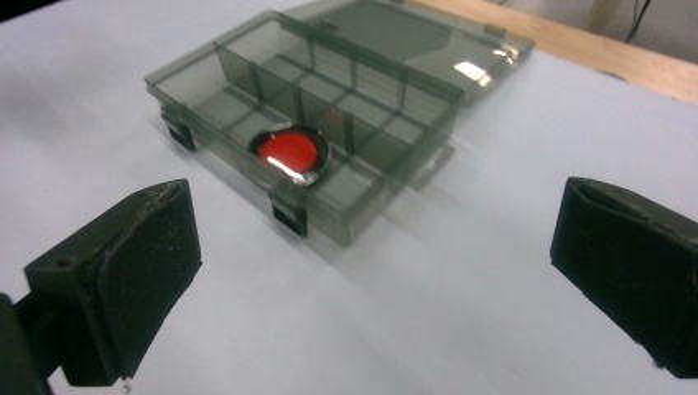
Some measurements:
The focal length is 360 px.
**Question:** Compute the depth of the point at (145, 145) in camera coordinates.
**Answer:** About 11.1 in

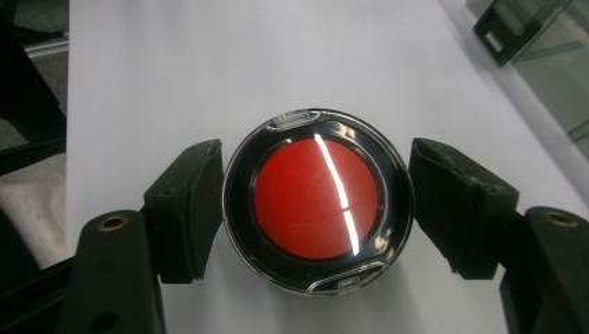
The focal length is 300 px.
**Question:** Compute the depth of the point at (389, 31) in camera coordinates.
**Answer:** About 6.6 in

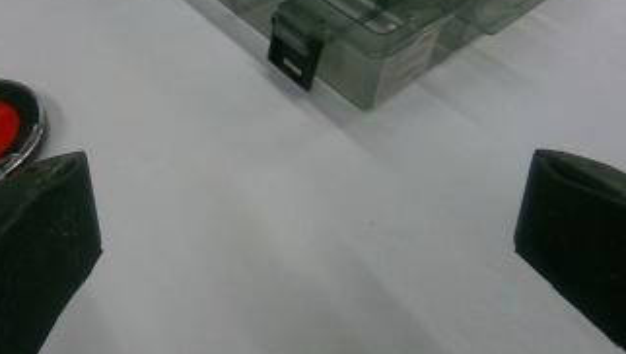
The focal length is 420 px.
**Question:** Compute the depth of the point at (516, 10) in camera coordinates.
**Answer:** About 9.0 in

